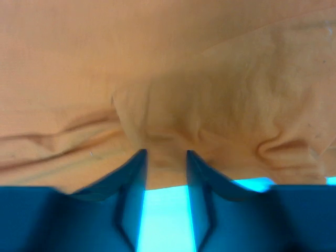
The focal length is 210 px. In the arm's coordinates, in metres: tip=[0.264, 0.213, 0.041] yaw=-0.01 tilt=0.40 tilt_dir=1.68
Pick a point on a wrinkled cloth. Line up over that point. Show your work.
Wrinkled cloth: at (210, 94)
Where the gripper would land: (164, 134)
Gap right in the image ≈ 0.035 m
Gap up in the image ≈ 0.032 m
Image right, in the arm's axes = (cos(yaw), sin(yaw)) = (cos(-0.01), sin(-0.01)) = (1.000, -0.010)
Image up, in the arm's axes = (-sin(yaw), cos(yaw)) = (0.010, 1.000)
Move = gap right · image right + gap up · image up = 0.035 · (1.000, -0.010) + 0.032 · (0.010, 1.000) = (0.035, 0.032) m
Target = tip + move = (0.264, 0.213) + (0.035, 0.032) = (0.299, 0.245) m
Length of the move = √(0.035² + 0.032²) = 0.047 m
Lined up already (within 0.02 m)? 0.047 ≥ 0.02, so no
